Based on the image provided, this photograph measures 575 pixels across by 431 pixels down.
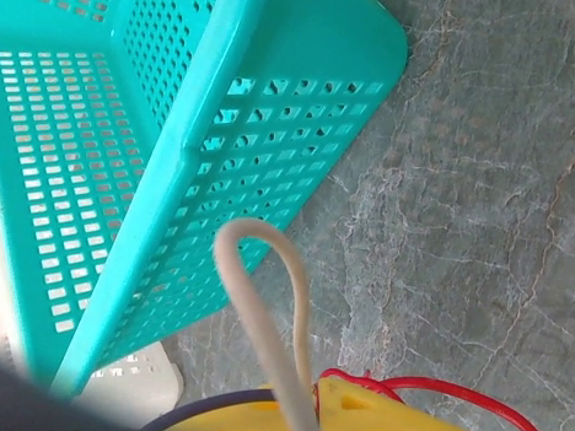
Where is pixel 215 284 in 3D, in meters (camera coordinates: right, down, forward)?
(-0.036, 0.035, 0.245)

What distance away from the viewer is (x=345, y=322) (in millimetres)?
221

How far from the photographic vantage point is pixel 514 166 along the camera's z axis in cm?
15.8

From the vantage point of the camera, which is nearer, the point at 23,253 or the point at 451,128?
the point at 451,128

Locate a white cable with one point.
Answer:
(285, 285)

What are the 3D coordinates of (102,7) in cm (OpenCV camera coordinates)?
(-15.6, -17.6, 41.6)

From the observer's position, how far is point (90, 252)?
29.8 cm

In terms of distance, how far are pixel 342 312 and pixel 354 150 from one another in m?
0.075

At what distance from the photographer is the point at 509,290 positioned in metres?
0.160

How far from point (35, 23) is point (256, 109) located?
1.124ft

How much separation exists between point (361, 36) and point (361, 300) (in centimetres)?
11.3

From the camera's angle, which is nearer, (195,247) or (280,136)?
(280,136)

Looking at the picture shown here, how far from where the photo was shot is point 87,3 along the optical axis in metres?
0.408

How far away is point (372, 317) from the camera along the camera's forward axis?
208 mm

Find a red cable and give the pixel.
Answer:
[494, 402]

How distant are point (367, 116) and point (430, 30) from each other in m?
0.040

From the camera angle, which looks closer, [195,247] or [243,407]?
[243,407]

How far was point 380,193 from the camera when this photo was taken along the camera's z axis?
0.670 feet

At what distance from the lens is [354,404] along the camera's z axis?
7.9 cm
